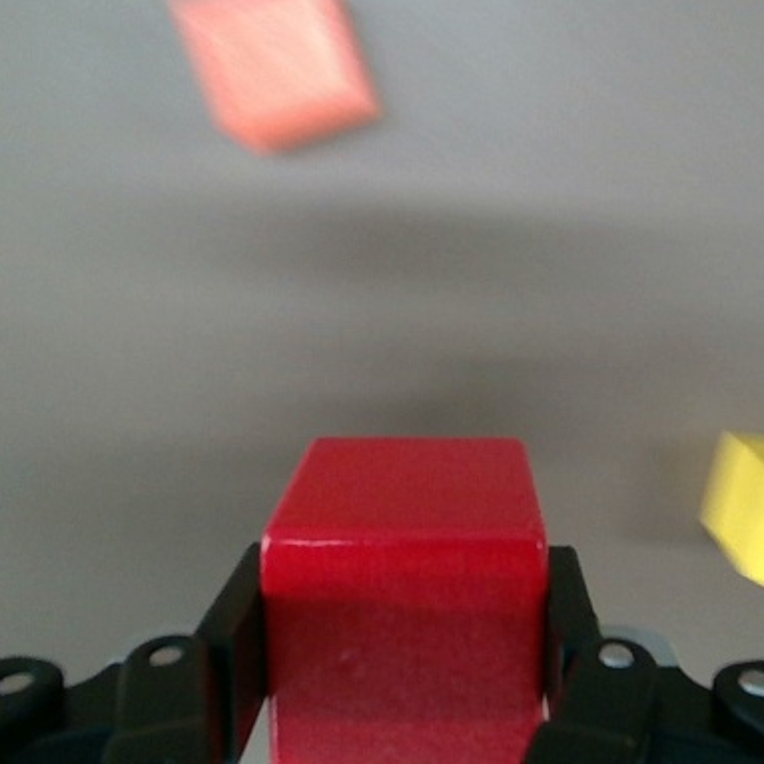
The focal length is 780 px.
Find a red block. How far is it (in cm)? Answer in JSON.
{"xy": [401, 543], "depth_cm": 13.4}
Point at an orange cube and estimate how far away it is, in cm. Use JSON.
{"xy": [274, 50], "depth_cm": 26.7}
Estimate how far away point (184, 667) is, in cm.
11.1
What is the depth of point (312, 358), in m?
0.340
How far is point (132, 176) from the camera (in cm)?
31.5
